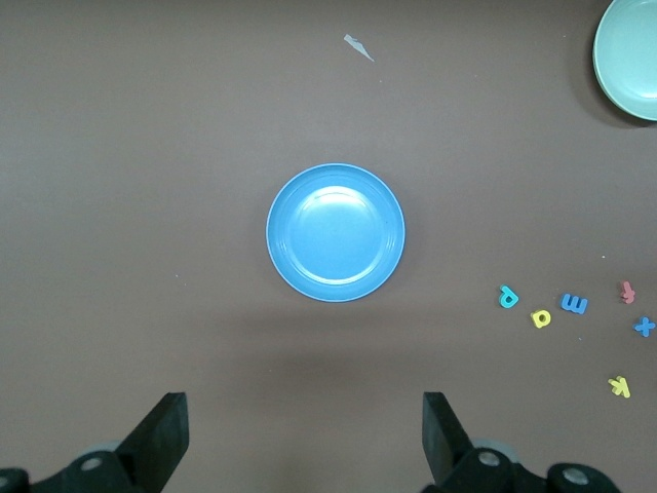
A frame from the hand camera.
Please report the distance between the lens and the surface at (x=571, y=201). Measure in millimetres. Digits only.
582
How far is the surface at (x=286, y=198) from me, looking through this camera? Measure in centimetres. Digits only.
57.3
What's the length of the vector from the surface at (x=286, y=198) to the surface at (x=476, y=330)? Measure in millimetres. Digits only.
345
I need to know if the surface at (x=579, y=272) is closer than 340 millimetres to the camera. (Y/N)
N
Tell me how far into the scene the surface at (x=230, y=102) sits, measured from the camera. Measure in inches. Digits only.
22.7
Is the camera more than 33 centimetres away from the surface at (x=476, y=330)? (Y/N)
Y
